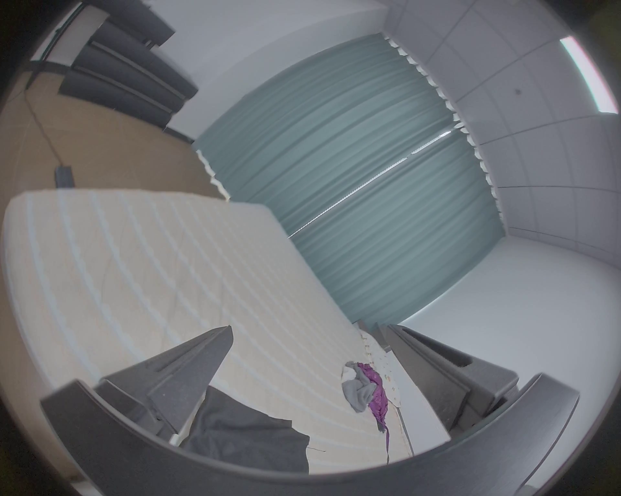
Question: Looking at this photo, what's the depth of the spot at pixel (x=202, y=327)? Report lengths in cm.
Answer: 30.2

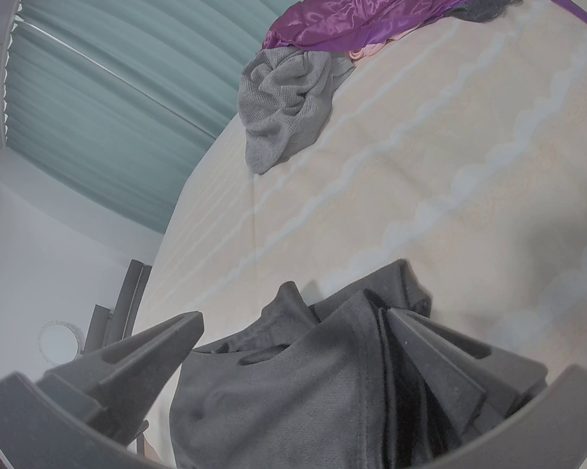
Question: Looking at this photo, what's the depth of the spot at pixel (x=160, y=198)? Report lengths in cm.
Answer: 186.4

